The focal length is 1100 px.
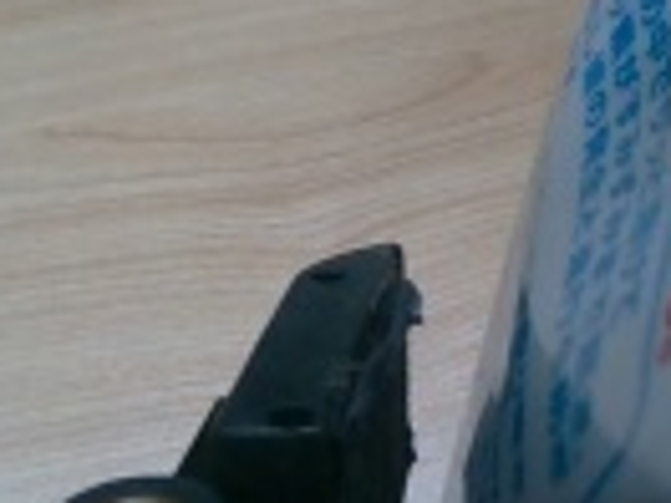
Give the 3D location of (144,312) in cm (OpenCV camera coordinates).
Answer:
(-3.5, 1.2, 21.6)

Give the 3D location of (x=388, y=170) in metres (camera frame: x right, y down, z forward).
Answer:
(0.012, -0.017, 0.236)

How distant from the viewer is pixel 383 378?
91 millimetres

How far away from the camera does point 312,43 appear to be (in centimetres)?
26.2

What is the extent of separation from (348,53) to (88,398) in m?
0.10

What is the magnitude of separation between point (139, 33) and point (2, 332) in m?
0.09

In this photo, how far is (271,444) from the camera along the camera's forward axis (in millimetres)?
77

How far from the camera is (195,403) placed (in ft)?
0.67

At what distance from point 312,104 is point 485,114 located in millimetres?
38

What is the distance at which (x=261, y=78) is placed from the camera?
254mm

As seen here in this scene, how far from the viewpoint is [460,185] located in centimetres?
23.2

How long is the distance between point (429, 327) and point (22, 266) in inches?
3.15

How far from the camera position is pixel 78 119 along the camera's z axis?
0.25 metres

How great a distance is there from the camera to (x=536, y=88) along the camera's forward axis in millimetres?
249

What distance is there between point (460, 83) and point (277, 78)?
4.1 cm

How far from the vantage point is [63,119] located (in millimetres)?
249

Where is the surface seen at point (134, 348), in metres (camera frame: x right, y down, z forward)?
(-0.036, 0.018, 0.211)
